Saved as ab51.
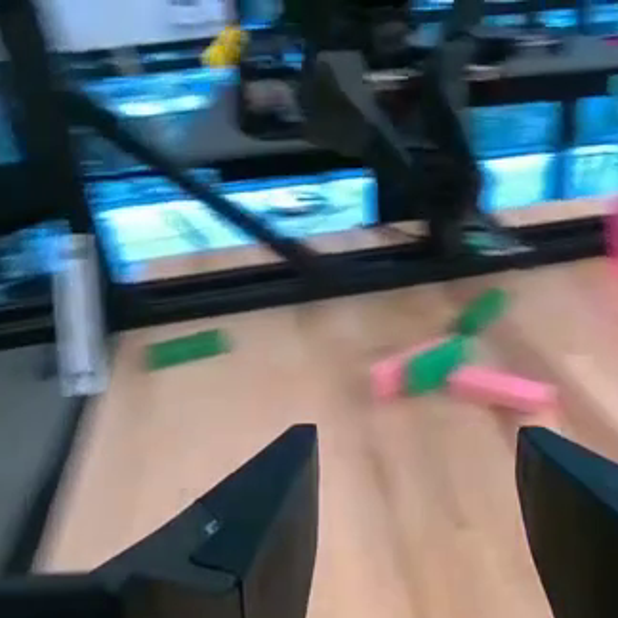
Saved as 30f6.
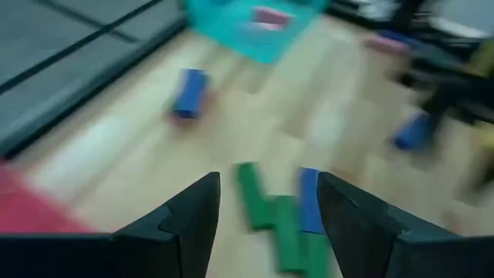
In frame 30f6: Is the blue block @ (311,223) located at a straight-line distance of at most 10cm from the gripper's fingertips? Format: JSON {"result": false}
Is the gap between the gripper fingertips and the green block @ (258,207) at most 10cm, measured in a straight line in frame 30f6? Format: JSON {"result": false}
